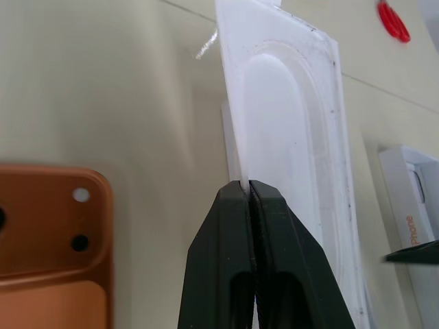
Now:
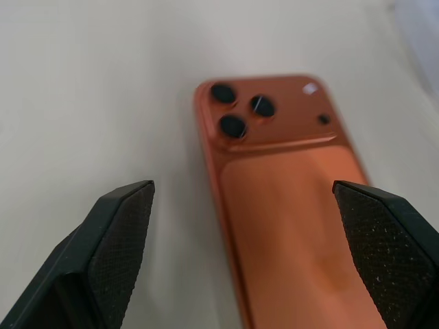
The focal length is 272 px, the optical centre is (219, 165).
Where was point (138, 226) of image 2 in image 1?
on the gripper
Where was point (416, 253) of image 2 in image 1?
on the gripper
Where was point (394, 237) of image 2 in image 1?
on the gripper
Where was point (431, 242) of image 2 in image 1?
on the gripper
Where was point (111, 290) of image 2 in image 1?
on the gripper
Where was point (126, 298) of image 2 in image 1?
on the gripper
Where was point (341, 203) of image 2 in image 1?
on the gripper
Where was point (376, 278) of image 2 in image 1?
on the gripper
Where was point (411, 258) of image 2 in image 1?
on the gripper
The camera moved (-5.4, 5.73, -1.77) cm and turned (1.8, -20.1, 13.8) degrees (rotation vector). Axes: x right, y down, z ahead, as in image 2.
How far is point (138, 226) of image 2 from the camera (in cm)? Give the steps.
Same point in image 1: it moves with the camera, so can't triangulate
Estimated depth ≈ 8.5 cm
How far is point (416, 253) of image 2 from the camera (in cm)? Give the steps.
Same point in image 1: it moves with the camera, so can't triangulate
Estimated depth ≈ 6.0 cm
